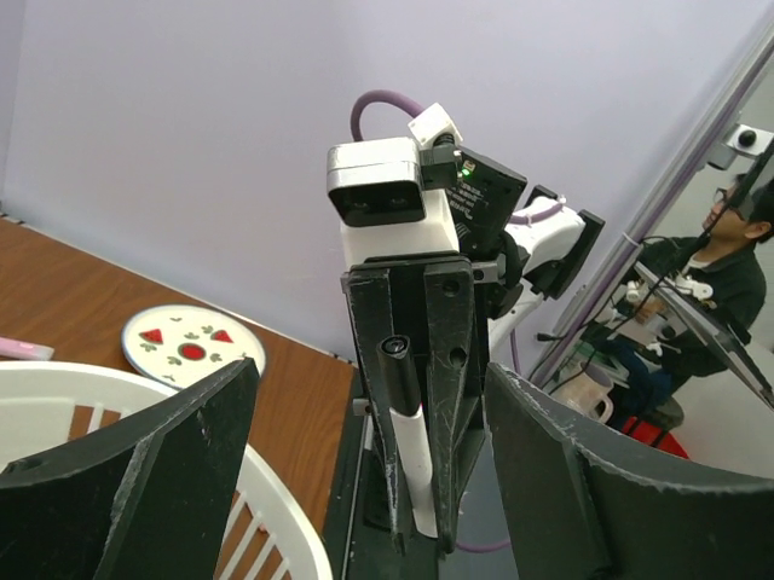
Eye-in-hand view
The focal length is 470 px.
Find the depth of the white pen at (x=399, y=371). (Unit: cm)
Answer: 16.4
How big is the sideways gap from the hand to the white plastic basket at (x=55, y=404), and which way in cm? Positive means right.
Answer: -27.4
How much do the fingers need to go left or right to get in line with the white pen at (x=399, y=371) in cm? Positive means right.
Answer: 1.0
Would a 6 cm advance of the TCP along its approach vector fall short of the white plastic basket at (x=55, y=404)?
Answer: Yes.
